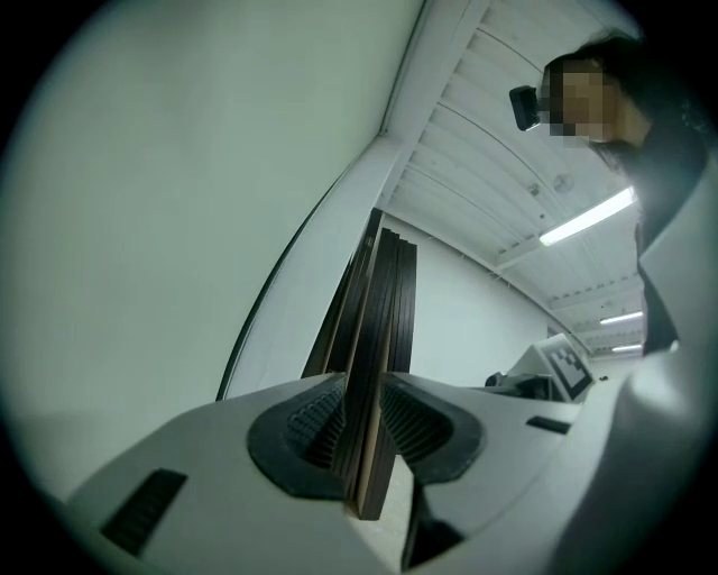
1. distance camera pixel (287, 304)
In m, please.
approximately 0.660 m
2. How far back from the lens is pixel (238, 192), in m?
approximately 0.277 m
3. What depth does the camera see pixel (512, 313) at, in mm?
approximately 2280 mm
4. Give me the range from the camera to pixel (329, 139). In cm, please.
approximately 51.8 cm
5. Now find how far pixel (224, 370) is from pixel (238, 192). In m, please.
approximately 0.621 m
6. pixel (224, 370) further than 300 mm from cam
yes
